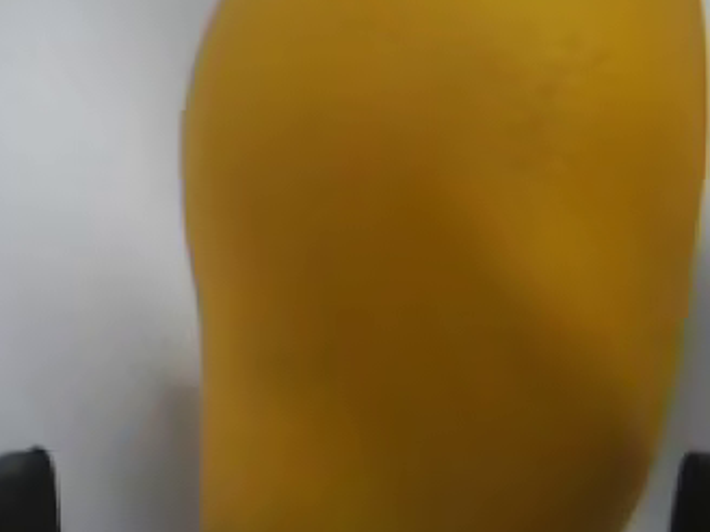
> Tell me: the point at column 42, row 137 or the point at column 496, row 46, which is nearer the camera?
the point at column 496, row 46
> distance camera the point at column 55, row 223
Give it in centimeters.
16.4 cm
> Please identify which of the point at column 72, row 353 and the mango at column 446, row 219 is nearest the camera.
the mango at column 446, row 219
